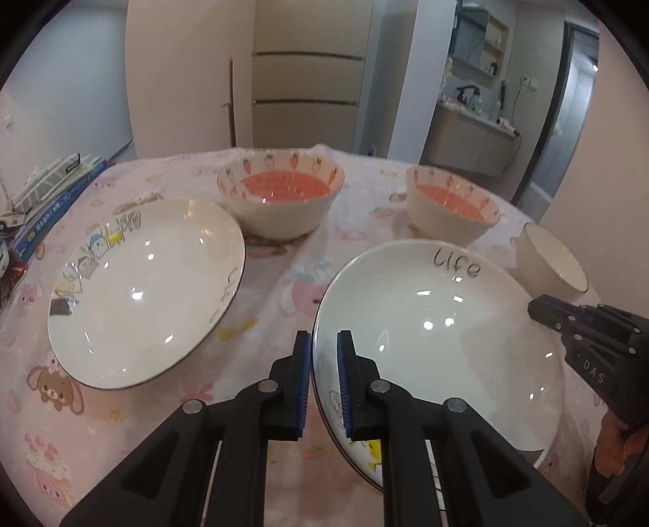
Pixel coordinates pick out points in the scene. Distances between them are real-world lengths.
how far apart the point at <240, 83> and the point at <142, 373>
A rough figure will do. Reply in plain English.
Best guess: 145 cm.

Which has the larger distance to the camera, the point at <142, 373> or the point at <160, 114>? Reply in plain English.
The point at <160, 114>, I'd say.

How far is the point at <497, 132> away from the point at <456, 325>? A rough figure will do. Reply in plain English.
The distance is about 186 cm.

